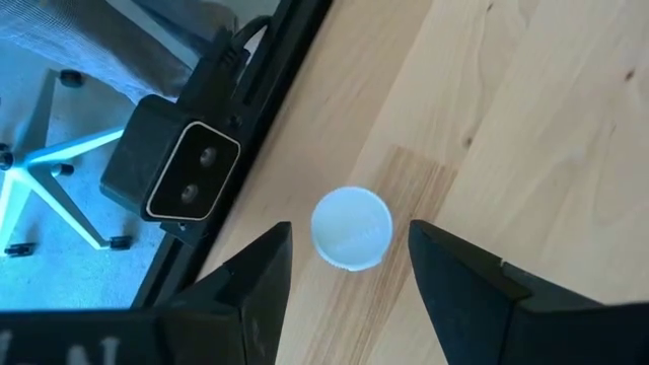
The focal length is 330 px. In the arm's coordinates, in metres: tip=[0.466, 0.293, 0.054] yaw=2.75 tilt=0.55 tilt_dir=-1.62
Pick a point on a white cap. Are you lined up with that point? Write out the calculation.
White cap: pixel (352, 228)
Spot straight below the gripper: (353, 237)
Gap right in the picture ≈ 0.000 m
Gap up in the picture ≈ 0.002 m
Picture right, in the arm's axes = (cos(yaw), sin(yaw)) = (cos(2.75), sin(2.75)) = (-0.924, 0.382)
Picture up, in the arm's axes = (-sin(yaw), cos(yaw)) = (-0.382, -0.924)
Move = gap right × picture right + gap up × picture up = 0.000 × (-0.924, 0.382) + 0.002 × (-0.382, -0.924) = (-0.001, -0.002) m
New position = tip + move = (0.466, 0.293) + (-0.001, -0.002) = (0.465, 0.291) m
Distance to move = √((-0.001)² + (-0.002)²) = 0.002 m
Lined up (within 0.02 m)? 0.002 < 0.02, so yes
